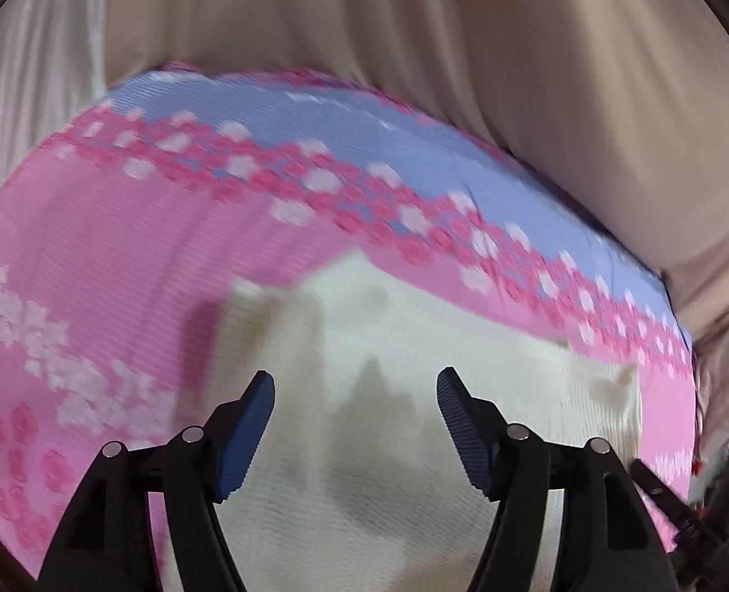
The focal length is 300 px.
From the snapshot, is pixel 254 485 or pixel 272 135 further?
pixel 272 135

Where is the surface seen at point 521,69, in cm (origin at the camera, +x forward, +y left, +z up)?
(30.6, -23.1, 32.6)

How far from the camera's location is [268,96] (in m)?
0.38

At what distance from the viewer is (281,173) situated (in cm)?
30.3

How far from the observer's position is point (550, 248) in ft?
1.31

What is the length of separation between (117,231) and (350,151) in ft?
0.93

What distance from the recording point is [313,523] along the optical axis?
15.8 centimetres

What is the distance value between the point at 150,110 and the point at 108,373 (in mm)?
384

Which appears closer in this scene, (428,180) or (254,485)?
(254,485)

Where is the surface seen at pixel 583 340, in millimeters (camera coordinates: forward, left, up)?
(347, -310, -62)

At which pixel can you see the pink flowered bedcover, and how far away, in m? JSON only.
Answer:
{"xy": [108, 249], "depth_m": 0.206}

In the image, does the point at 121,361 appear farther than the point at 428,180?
No

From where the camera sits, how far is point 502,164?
1.577ft

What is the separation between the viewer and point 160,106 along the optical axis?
31.4cm

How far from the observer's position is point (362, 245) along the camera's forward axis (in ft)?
0.94

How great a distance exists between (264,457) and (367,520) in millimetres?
83

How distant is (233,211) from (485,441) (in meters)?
0.28

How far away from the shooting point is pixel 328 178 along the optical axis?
12.53 inches

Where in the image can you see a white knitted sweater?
[395, 377]
